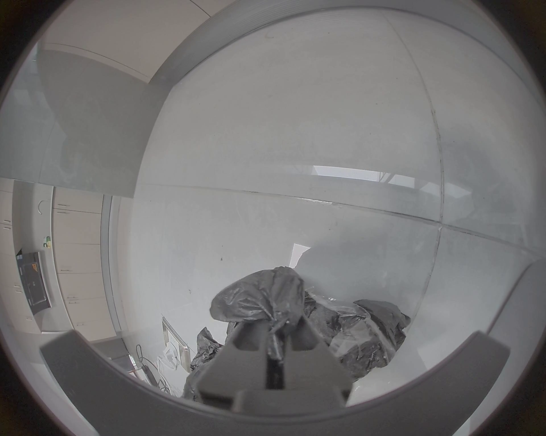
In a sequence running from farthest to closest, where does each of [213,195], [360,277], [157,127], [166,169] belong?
1. [157,127]
2. [166,169]
3. [213,195]
4. [360,277]

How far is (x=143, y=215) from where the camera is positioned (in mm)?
350

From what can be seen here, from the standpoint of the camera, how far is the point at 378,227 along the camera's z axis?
10.1 centimetres

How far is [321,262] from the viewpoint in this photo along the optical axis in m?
0.120

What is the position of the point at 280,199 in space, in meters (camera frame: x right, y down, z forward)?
(0.008, -0.019, 0.144)

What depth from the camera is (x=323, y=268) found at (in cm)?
11.8

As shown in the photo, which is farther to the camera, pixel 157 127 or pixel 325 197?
pixel 157 127

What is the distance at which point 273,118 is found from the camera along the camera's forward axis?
158 mm

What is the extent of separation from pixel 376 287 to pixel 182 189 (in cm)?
30.2

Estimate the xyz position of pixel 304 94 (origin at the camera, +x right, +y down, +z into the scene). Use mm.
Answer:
(38, -147, 140)

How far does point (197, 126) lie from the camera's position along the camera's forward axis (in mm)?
240

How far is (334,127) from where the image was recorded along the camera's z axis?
0.123 m

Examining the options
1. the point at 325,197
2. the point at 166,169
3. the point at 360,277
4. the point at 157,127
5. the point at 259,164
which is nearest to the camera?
the point at 360,277

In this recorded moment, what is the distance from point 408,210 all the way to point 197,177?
0.876 feet

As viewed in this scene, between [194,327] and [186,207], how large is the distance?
0.212 meters

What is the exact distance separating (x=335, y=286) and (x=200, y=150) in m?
0.270

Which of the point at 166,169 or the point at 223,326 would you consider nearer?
the point at 223,326

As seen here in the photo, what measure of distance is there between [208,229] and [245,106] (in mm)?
185

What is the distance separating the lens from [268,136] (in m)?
0.158

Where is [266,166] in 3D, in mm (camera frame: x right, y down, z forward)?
(-7, -57, 156)

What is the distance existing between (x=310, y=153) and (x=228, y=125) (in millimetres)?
144

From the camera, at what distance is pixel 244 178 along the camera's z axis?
0.168 metres
